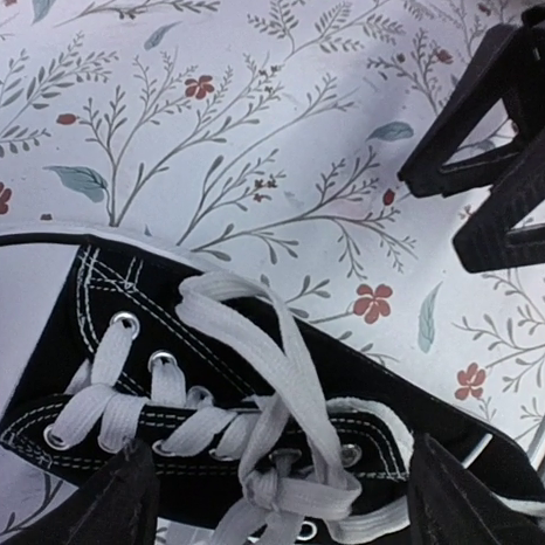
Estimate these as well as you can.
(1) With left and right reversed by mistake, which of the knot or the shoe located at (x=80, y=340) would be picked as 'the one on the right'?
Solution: The shoe.
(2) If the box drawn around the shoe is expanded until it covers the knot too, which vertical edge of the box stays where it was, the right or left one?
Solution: Left.
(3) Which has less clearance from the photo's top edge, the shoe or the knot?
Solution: The shoe.
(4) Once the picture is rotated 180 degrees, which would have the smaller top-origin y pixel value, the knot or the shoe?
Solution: The knot.
